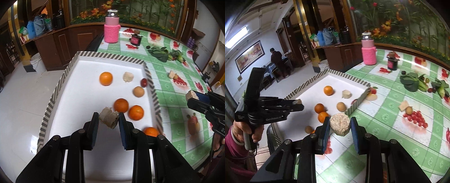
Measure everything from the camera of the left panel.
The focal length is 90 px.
Roughly how far is the red date at pixel (144, 82) from pixel (96, 166) in the actual scene in millimetres? A rough figure will do. Digits only. 227
The brown fruit at pixel (138, 91) is how far from the camera in millimetres? A rough figure will do. Digits only. 196
Tell me which of the red date at pixel (144, 82) and pixel (51, 112) is more distant from the lens. red date at pixel (144, 82)
Where along the depth axis is pixel (149, 129), counting from the camera in millimetres? A rough figure will do. Digits only. 142
Which is farther out, pixel (68, 61) or pixel (92, 136)? pixel (68, 61)
I want to know how far pixel (96, 166) is from the camera. (in millimetres) A rough figure will do. Digits only. 113
depth of pixel (121, 122)
(in millimetres) A rough figure will do. Digits only. 95
